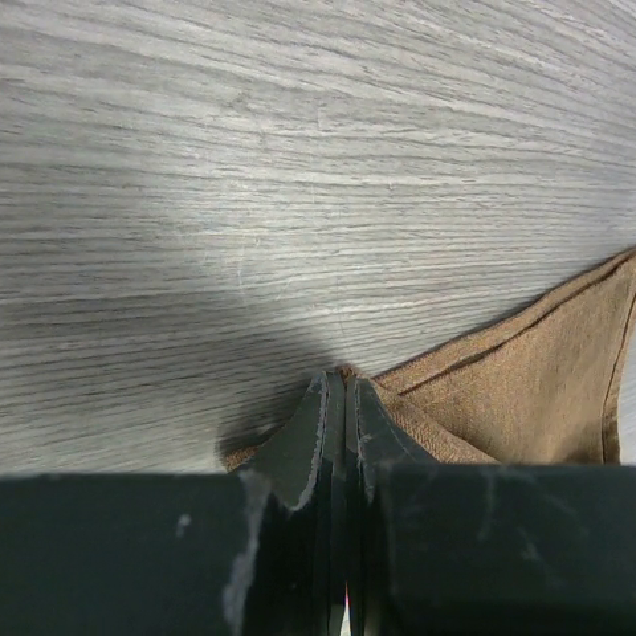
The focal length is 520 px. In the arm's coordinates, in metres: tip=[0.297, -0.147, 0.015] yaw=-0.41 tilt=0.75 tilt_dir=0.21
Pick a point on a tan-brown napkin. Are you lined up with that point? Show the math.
Tan-brown napkin: at (520, 391)
Going straight down, the gripper lands at: (331, 375)
Gap right in the image ≈ 0.098 m
Gap up in the image ≈ -0.046 m
Image right, in the arm's axes = (cos(yaw), sin(yaw)) = (cos(-0.41), sin(-0.41)) = (0.917, -0.399)
Image up, in the arm's axes = (-sin(yaw), cos(yaw)) = (0.399, 0.917)
Move = gap right × image right + gap up × image up = 0.098 × (0.917, -0.399) + (-0.046) × (0.399, 0.917) = (0.072, -0.081) m
New position = tip + move = (0.297, -0.147) + (0.072, -0.081) = (0.369, -0.228) m
Distance to move = √(0.072² + (-0.081)²) = 0.108 m
Lined up (within 0.02 m)? 0.108 ≥ 0.02, so no
